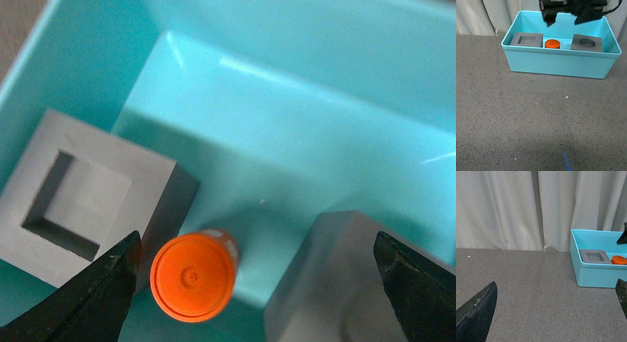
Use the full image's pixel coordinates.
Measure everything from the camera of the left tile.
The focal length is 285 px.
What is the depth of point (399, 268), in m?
0.087
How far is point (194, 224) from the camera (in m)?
0.232
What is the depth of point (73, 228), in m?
0.173
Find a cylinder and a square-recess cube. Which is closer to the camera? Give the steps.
Cylinder: at (193, 276), depth ≈ 14.8 cm
Square-recess cube: at (85, 204), depth ≈ 17.5 cm
Comparison: 14.8 < 17.5
Answer: cylinder
